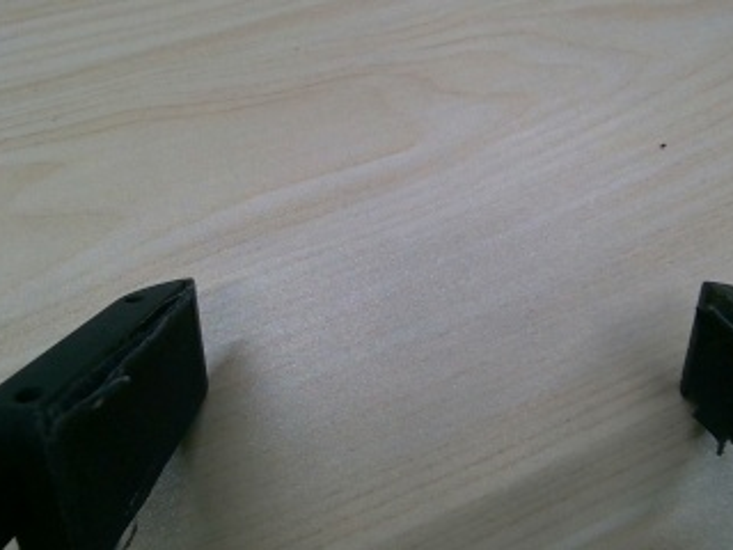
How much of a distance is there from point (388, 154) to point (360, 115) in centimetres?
1.5

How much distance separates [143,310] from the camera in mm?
77

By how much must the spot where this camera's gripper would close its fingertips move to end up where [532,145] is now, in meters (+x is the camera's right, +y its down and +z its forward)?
(0.024, -0.040, 0.009)

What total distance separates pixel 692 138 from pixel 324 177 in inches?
3.67

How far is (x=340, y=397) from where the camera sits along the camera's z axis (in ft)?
0.319

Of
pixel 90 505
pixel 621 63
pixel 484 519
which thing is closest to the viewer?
pixel 90 505

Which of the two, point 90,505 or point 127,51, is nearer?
point 90,505

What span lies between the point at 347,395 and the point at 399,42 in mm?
100

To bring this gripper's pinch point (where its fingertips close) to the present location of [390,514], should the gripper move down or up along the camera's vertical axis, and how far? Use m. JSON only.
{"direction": "down", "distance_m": 0.035}

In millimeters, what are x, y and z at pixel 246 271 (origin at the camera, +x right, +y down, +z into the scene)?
(-26, -1, 111)

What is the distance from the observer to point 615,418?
9.2cm

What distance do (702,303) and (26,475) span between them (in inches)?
3.70

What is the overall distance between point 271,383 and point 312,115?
0.228ft

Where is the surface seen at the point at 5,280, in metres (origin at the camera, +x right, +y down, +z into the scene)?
(-0.079, 0.001, 0.114)

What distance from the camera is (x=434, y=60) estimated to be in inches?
5.35

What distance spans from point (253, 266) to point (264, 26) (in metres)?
0.078

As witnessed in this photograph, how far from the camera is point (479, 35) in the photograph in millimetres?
140

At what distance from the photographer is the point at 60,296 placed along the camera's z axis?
0.365ft

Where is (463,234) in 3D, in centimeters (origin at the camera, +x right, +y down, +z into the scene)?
(2.2, -0.9, 11.1)

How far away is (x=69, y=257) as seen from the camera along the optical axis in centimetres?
11.5

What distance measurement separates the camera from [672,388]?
0.093m

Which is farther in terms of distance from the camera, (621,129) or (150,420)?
(621,129)

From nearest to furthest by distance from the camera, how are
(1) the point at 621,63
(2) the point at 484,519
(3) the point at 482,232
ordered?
(2) the point at 484,519 → (3) the point at 482,232 → (1) the point at 621,63

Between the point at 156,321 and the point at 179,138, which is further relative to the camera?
the point at 179,138

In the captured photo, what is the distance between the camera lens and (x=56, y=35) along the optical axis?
148 mm

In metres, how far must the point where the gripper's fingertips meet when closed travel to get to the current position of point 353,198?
0.033

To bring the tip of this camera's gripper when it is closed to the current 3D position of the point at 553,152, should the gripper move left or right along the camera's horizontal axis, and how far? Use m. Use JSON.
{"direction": "right", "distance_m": 0.029}
